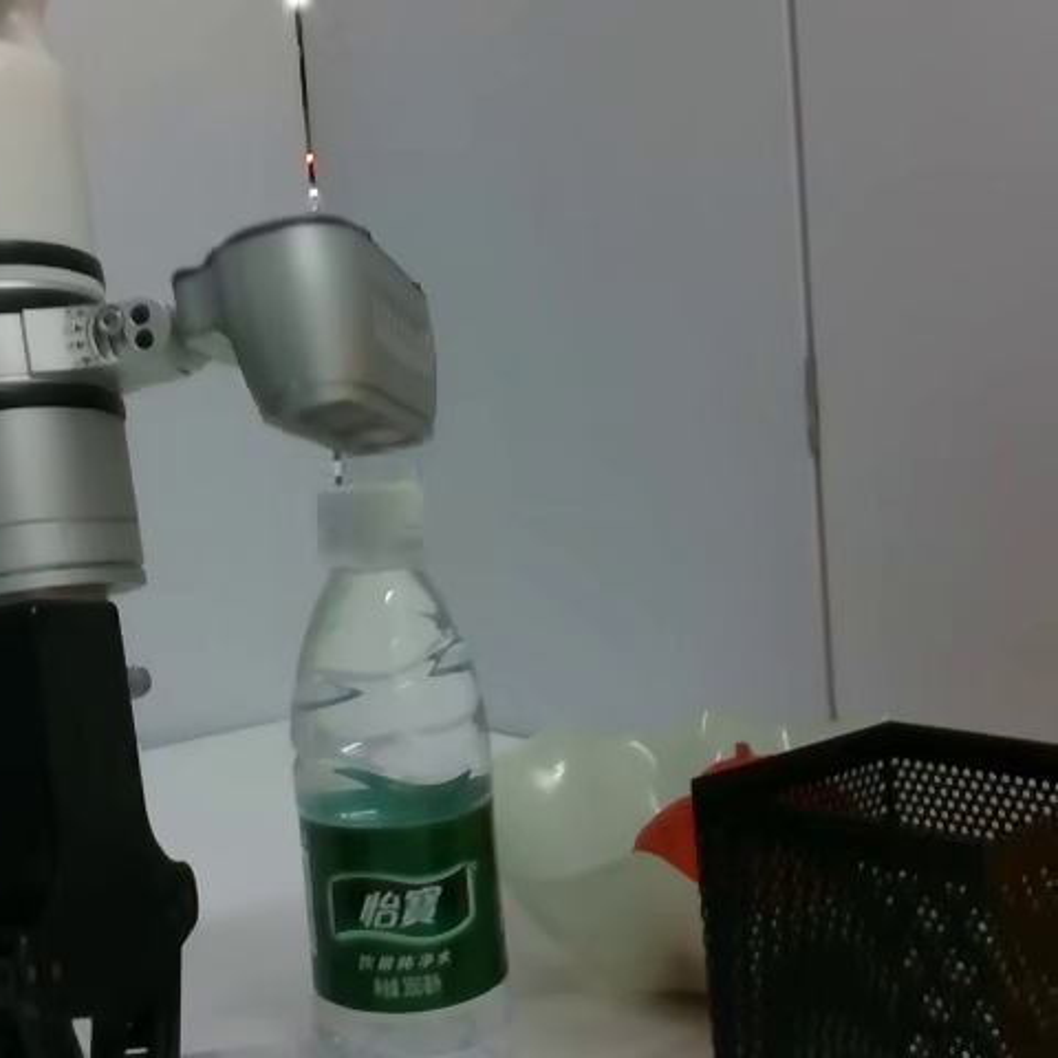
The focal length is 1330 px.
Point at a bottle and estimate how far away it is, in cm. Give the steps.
Position in the image: (389, 728)
Edges: (296, 776), (487, 761)
Span in pixels = √((487 − 296)² + (776 − 761)²) = 192 px
Physical span ≈ 5.6 cm
Depth = focal length × physical span / span in pixels = 1330 × 5.6 / 192 = 38.8 cm
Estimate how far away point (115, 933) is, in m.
0.322
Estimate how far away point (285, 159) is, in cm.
94.1
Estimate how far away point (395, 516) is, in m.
0.388
